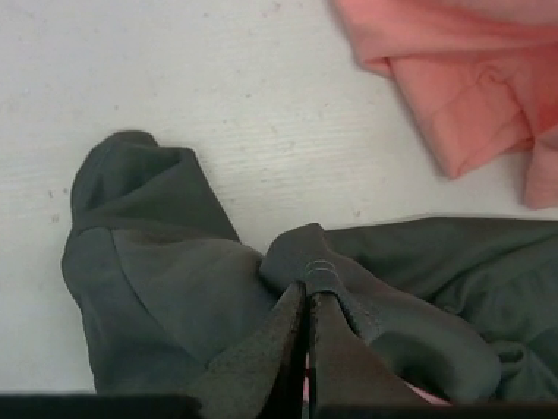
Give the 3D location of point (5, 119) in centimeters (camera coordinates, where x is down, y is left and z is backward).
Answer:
(-5.0, 15.1, -33.2)

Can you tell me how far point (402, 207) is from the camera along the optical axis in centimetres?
35.8

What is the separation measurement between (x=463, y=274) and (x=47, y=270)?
0.802ft

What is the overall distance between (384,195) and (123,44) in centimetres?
17.9

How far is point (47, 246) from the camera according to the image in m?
0.33

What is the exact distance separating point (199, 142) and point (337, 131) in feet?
0.28

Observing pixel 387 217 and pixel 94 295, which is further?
pixel 387 217

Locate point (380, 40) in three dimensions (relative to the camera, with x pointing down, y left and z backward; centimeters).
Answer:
(-10.2, -6.2, -34.4)

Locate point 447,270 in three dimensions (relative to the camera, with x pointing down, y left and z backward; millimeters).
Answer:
(38, -105, -345)

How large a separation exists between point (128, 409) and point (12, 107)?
33.4cm

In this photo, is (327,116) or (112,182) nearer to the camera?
(112,182)

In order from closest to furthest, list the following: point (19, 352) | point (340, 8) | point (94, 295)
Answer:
point (94, 295), point (19, 352), point (340, 8)

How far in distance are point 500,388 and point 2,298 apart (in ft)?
0.97

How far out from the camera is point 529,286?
35.1 cm

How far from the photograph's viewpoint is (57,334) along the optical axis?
1.077ft

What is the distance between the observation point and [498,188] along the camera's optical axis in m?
0.37

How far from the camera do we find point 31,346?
326 millimetres

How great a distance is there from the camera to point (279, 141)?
1.151 ft

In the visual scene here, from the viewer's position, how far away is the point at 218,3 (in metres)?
0.35

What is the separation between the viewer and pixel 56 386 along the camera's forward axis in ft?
1.07

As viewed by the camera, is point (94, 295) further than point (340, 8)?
No

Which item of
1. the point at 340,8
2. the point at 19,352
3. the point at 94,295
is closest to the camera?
the point at 94,295

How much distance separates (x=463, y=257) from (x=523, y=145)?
3.45 inches
